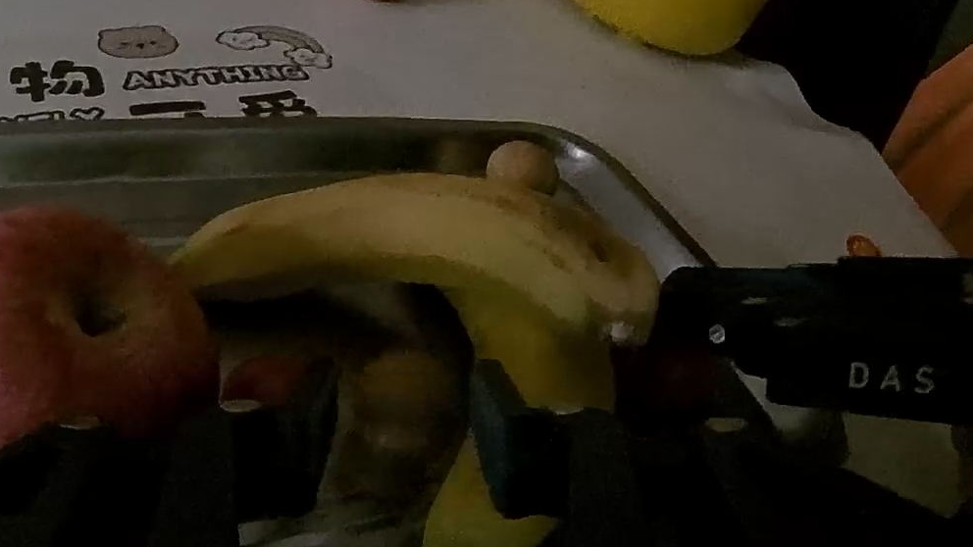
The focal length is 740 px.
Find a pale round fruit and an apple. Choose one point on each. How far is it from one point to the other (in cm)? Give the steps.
Pale round fruit: at (518, 157), depth ≈ 29.5 cm
Apple: at (43, 316), depth ≈ 12.9 cm
Gap across the image ≈ 12.3 cm
Depth gap = 29.5 − 12.9 = 16.6 cm
Total distance = √(gap across the image² + depth gap²) = √(12.3² + 16.6²) = 20.7 cm
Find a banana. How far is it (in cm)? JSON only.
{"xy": [420, 227], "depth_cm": 19.8}
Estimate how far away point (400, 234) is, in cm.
19.9
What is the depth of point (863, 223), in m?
0.391
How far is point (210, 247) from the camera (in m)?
0.206
